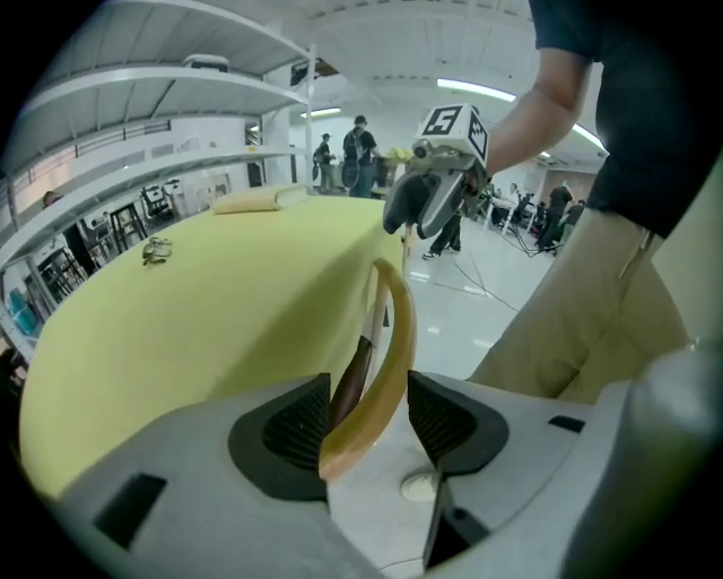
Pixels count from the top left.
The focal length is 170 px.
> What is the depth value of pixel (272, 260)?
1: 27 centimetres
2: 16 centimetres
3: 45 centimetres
2: 16 centimetres
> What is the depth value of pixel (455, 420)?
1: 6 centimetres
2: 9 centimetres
1: 6 centimetres
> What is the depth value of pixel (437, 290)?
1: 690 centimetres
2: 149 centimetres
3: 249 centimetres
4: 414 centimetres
2: 149 centimetres
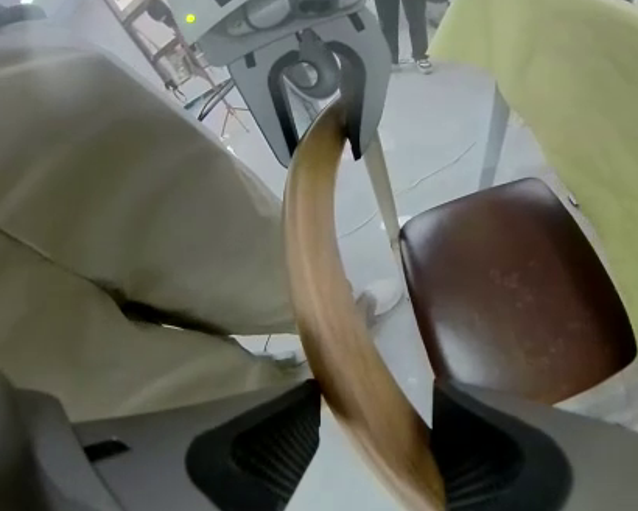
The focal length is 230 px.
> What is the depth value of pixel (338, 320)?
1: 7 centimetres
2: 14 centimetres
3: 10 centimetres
3: 10 centimetres
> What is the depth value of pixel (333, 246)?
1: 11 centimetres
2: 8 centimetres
1: 11 centimetres
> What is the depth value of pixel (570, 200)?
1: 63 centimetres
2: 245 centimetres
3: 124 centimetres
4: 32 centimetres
1: 63 centimetres
